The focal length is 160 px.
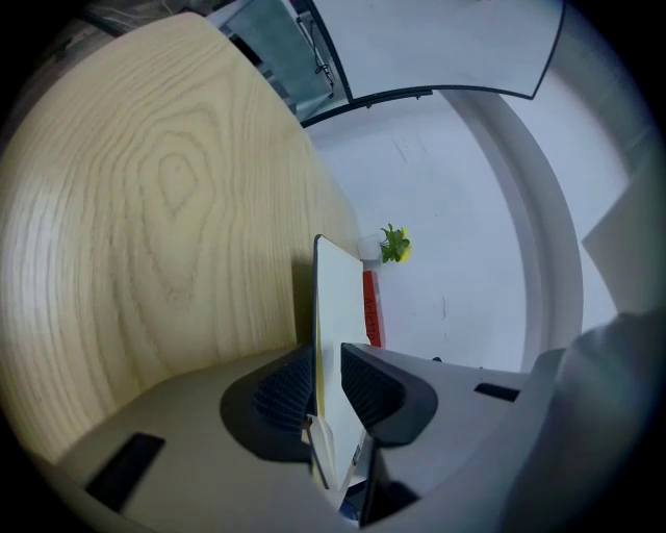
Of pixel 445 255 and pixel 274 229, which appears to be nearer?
pixel 274 229

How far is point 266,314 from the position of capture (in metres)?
0.092

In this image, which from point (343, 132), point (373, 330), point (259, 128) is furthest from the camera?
point (343, 132)

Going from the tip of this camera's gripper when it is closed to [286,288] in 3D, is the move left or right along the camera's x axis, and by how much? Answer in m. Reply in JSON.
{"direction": "left", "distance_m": 0.042}

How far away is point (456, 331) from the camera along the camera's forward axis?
428 millimetres

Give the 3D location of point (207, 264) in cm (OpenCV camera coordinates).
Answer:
(-5.7, -0.1, 6.2)

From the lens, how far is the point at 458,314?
0.431 metres

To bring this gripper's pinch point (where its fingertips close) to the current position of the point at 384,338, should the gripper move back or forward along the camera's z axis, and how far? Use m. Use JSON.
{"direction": "forward", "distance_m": 0.346}

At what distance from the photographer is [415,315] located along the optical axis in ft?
1.579

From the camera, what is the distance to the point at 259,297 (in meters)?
0.090

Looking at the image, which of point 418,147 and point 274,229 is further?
point 418,147

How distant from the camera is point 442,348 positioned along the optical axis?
43.8cm

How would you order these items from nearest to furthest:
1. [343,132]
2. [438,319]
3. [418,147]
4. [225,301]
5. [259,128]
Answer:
[225,301] < [259,128] < [438,319] < [418,147] < [343,132]

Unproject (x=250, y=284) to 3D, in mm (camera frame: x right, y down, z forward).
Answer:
(-47, 10, 85)

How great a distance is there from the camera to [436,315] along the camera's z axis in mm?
457

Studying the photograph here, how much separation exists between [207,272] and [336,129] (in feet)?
2.971

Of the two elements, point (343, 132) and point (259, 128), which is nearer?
point (259, 128)

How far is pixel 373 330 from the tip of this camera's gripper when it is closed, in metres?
0.289

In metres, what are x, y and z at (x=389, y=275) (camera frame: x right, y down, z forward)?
(0.200, 0.026, 0.520)

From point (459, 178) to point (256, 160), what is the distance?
0.694 metres

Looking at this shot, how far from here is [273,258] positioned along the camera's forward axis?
0.353 feet

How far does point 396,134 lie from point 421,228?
17.76 inches

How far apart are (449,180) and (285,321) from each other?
2.288ft

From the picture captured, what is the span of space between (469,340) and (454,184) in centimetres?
56.4

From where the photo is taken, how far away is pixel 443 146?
470 mm

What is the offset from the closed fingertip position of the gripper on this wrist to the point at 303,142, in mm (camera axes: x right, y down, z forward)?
(-49, -238, 83)

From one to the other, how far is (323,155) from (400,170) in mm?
361
